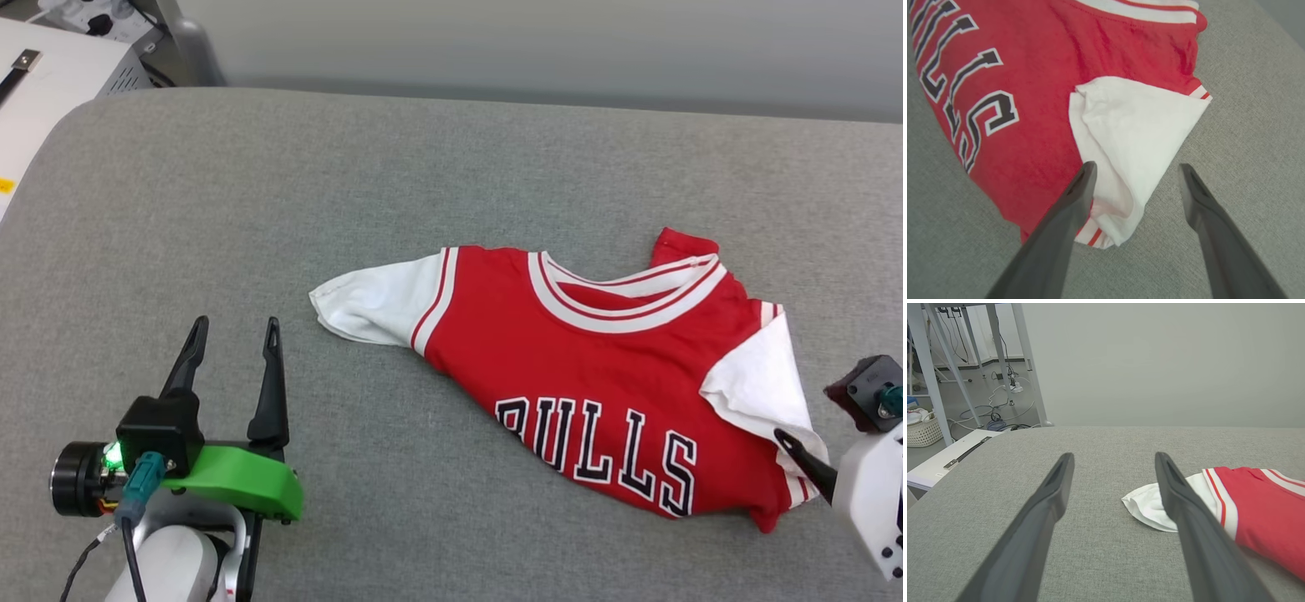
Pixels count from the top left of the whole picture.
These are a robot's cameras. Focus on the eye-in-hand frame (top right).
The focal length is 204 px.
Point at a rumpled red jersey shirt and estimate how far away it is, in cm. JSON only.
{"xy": [1038, 83], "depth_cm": 12.5}
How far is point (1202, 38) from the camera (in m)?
0.207
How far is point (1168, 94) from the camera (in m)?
0.153
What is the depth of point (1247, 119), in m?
0.201
